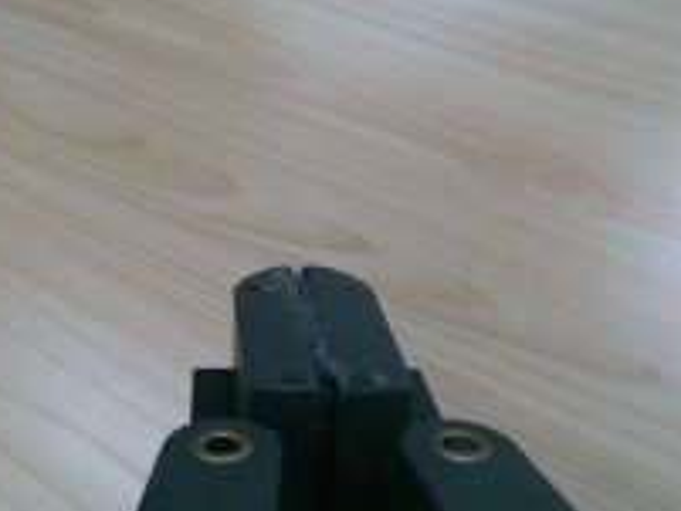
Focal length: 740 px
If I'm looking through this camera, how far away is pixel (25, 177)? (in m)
0.24
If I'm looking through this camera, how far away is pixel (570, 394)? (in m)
0.20
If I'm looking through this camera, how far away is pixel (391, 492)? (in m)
0.08
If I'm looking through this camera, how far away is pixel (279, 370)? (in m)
0.08
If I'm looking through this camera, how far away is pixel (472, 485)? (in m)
0.07
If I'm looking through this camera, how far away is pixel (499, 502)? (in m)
0.07
